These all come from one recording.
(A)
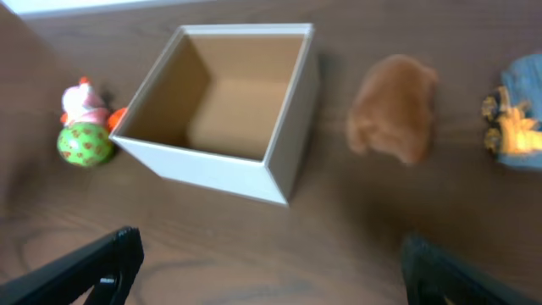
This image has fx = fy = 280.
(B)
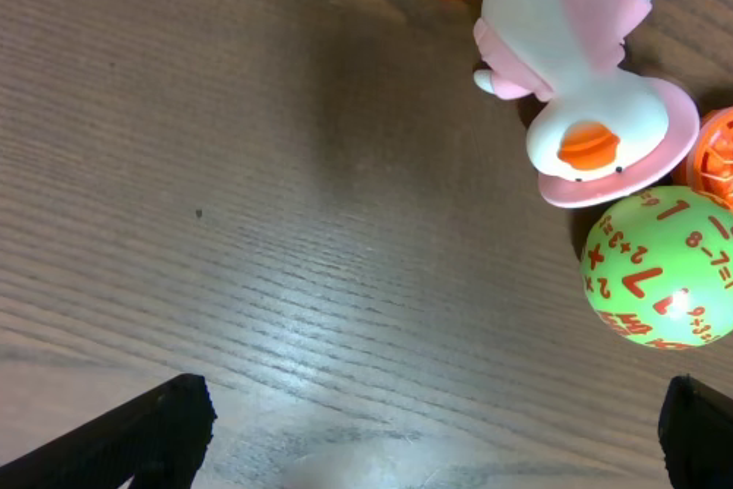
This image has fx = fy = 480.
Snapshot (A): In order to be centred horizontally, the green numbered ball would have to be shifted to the right.
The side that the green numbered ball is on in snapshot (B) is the right.
